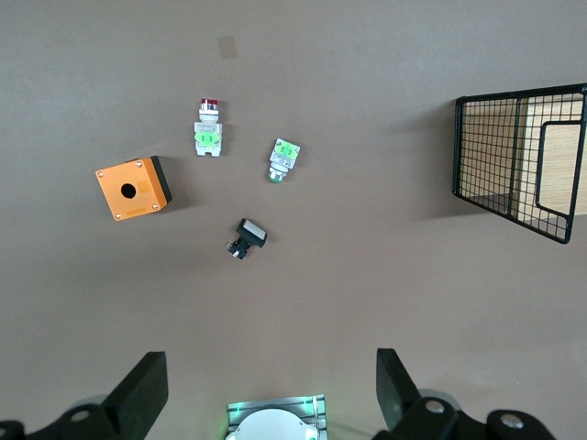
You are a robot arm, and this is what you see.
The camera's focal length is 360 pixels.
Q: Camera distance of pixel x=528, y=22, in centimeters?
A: Approx. 52.9 centimeters.
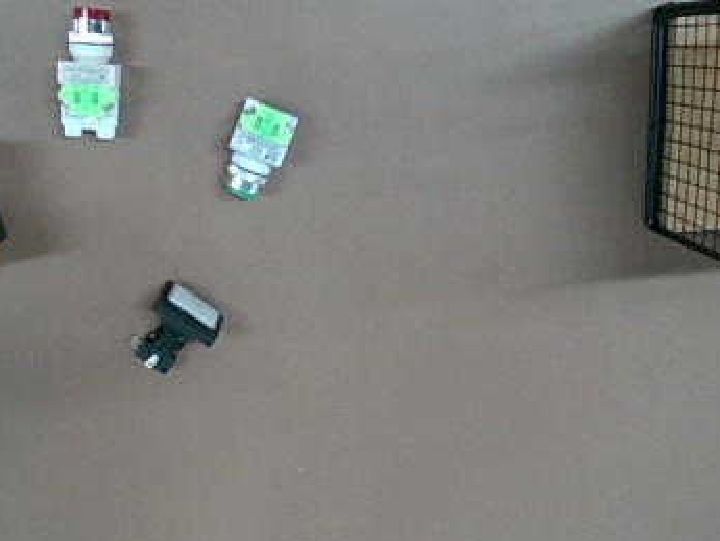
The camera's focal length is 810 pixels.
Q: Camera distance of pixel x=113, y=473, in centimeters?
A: Approx. 62.0 centimeters.
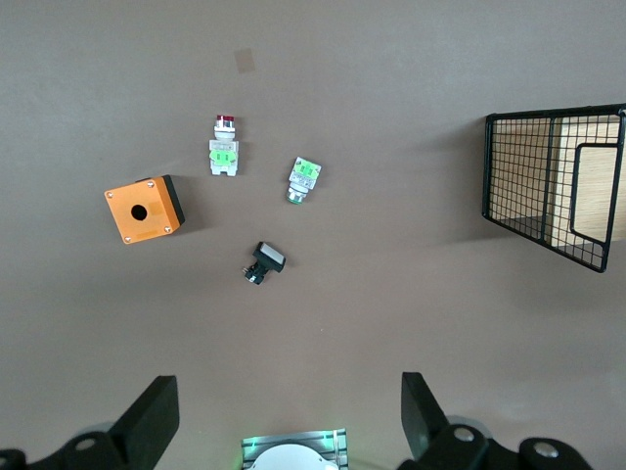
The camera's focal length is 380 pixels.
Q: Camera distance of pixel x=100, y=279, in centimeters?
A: Approx. 60.4 centimeters.
